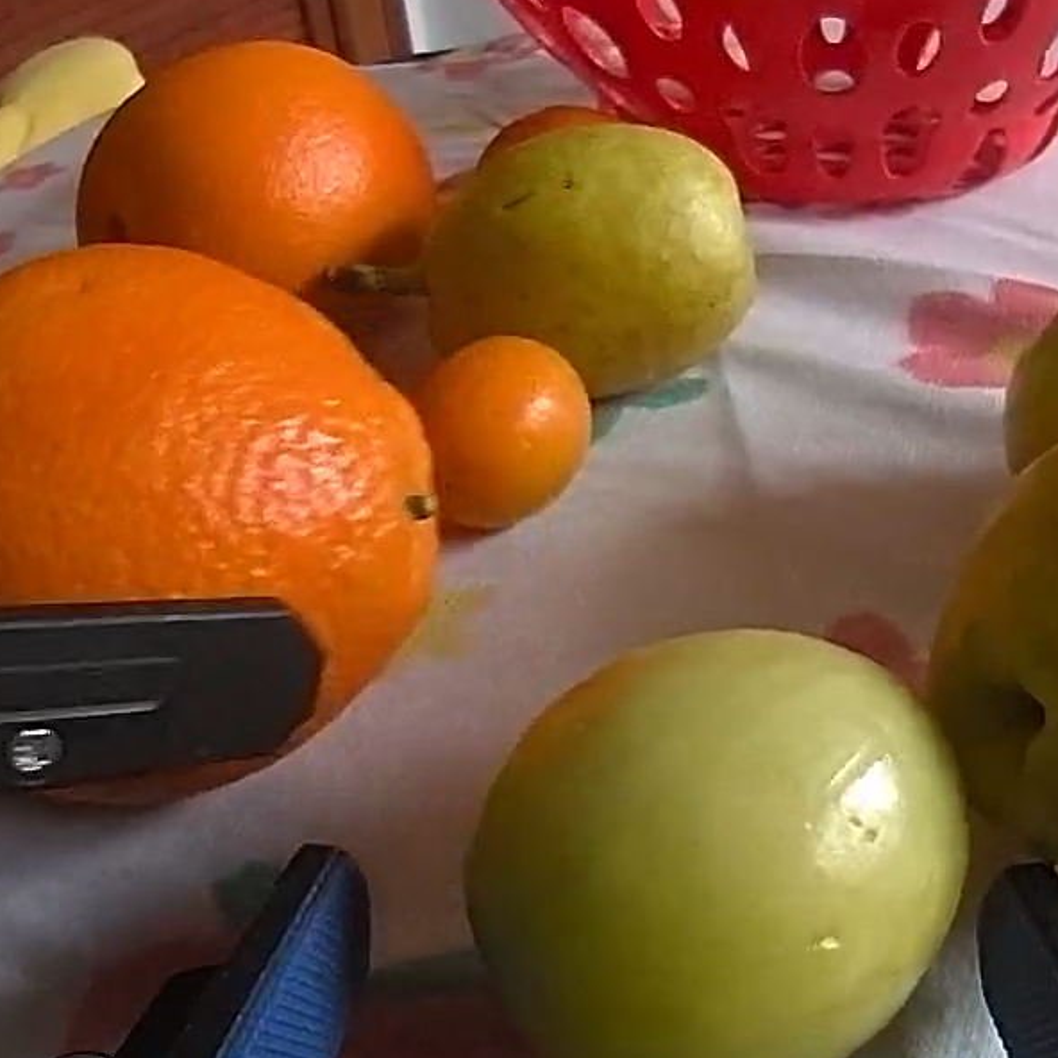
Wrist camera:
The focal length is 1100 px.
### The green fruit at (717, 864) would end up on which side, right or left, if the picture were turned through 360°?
Right

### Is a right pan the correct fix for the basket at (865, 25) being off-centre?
Yes

